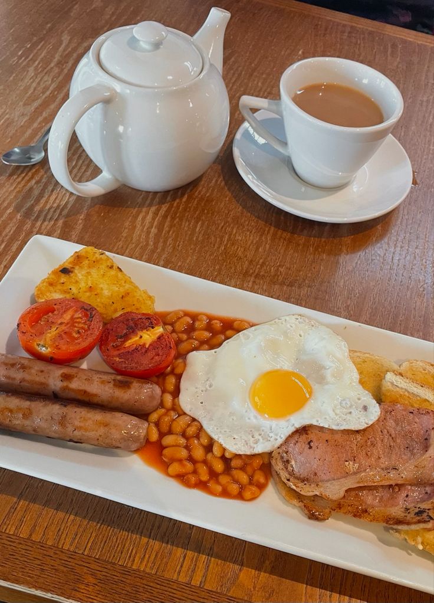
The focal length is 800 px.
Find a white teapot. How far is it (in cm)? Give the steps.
Location: (145, 107)
Edge pixels: (62, 185), (229, 17)
Size in pixels = sqrt((229 - 62)**2 + (185 - 17)**2) = 237 px
Physical size ~ 16.9 cm
Distance = focal length * physical size / size in pixels = 800 * 16.9 / 237 = 57.0 cm
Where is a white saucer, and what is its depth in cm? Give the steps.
Location: (314, 199)
Edge pixels: (236, 161), (405, 196)
Size in pixels = sqrt((405 - 236)**2 + (196 - 161)**2) = 173 px
Physical size ~ 14.1 cm
Distance = focal length * physical size / size in pixels = 800 * 14.1 / 173 = 65.2 cm
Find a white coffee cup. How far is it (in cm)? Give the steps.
Location: (322, 137)
Edge pixels: (261, 136), (402, 102)
Size in pixels = sqrt((402 - 261)**2 + (136 - 102)**2) = 145 px
Physical size ~ 11.2 cm
Distance = focal length * physical size / size in pixels = 800 * 11.2 / 145 = 61.8 cm
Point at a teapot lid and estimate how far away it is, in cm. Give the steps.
Location: (150, 56)
Edge pixels: (101, 50), (201, 62)
Size in pixels = sqrt((201 - 101)**2 + (62 - 50)**2) = 101 px
Physical size ~ 7.2 cm
Distance = focal length * physical size / size in pixels = 800 * 7.2 / 101 = 57.0 cm
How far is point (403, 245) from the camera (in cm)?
65.3
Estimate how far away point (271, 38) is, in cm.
81.8
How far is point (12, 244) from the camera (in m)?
0.607
